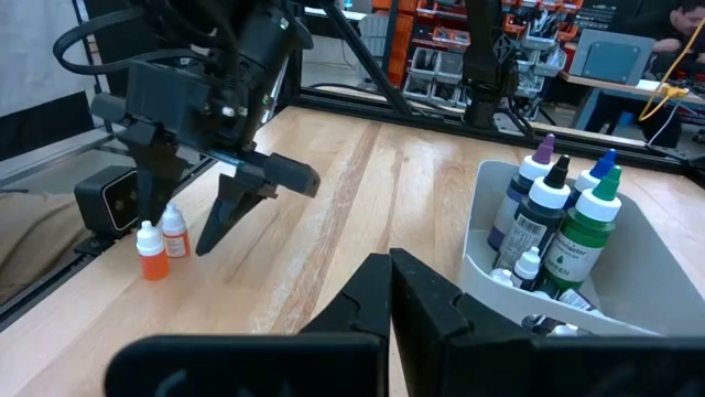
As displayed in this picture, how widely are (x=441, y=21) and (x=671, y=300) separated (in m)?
2.164

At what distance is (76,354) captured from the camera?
0.720ft

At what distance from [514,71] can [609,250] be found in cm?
39.7

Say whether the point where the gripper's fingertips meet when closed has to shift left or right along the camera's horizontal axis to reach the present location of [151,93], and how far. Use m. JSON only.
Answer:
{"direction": "left", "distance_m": 0.135}

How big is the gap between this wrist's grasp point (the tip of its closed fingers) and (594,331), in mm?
153

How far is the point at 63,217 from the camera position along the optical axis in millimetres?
340

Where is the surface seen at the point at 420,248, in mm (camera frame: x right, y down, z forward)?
(65, 48, 355)

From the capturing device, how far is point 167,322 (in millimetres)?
247

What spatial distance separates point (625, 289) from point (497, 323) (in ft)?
0.968

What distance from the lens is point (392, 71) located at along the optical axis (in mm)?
2310

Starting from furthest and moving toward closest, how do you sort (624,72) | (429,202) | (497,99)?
(624,72), (497,99), (429,202)

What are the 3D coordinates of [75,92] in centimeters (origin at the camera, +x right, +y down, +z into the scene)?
(-171.4, -66.3, 218.0)

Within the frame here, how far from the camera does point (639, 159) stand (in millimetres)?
624

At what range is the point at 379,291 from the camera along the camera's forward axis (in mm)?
76

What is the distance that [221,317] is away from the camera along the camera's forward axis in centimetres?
25.7

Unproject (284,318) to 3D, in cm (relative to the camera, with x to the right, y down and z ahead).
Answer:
(-5.1, 8.7, 26.3)

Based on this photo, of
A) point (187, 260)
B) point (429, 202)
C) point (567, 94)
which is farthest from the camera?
point (567, 94)

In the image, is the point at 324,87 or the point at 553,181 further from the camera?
the point at 324,87

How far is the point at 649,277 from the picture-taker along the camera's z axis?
26.1 cm

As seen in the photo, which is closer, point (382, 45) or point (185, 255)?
point (185, 255)

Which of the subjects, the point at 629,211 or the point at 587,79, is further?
the point at 587,79

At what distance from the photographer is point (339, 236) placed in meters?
0.355

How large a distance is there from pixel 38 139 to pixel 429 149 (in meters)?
2.371

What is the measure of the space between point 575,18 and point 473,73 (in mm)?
1746

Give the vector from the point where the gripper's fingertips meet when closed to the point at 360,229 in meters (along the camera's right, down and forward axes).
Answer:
(-0.004, 0.012, 0.259)

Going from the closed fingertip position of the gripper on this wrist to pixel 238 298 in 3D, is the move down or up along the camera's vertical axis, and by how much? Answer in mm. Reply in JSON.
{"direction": "down", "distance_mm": 56}

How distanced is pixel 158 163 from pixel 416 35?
2139 mm
